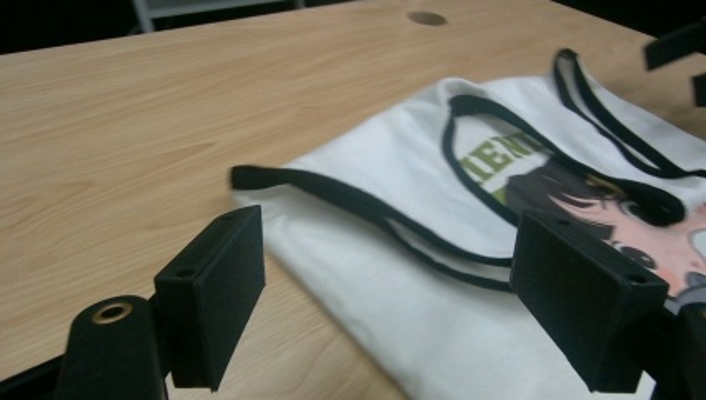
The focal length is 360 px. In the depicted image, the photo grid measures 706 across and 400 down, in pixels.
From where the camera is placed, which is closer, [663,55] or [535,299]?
[535,299]

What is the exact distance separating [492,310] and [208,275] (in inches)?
5.40

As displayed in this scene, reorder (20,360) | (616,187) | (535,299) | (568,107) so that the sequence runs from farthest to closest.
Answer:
1. (568,107)
2. (616,187)
3. (20,360)
4. (535,299)

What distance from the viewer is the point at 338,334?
0.15 m

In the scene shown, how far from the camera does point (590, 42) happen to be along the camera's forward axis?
436mm

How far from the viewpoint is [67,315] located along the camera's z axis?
150mm

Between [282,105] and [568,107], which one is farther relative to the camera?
[568,107]

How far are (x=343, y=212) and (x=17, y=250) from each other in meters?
0.16

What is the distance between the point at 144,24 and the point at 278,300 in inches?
68.35

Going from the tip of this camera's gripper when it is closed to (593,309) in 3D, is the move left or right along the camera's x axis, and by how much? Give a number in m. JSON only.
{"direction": "right", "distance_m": 0.038}

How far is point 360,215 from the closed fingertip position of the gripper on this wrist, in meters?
0.07

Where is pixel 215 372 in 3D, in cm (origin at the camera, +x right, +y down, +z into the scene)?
(-2.7, 3.3, 7.0)

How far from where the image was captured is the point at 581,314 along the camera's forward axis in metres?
0.07

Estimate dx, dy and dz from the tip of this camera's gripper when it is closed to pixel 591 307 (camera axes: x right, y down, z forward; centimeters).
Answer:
(3.8, 1.4, -4.2)

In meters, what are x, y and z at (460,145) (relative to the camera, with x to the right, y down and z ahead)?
(0.075, -0.038, 0.253)

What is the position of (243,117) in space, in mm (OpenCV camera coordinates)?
(-79, -60, 262)

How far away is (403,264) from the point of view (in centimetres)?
17.9

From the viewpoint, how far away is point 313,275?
0.17 meters

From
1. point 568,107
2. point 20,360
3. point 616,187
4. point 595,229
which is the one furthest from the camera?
point 568,107

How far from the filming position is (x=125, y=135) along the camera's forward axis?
236 millimetres

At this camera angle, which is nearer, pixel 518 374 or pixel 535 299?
pixel 535 299

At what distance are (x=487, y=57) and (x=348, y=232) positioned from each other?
11.39 inches

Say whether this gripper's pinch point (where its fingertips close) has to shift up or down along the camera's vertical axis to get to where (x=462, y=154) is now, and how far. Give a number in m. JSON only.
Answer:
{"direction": "up", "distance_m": 0.039}

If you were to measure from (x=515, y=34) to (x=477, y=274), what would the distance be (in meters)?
0.38

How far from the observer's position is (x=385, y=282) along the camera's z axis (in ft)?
0.56

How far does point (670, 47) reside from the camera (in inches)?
11.98

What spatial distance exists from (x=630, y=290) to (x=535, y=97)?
0.28 meters
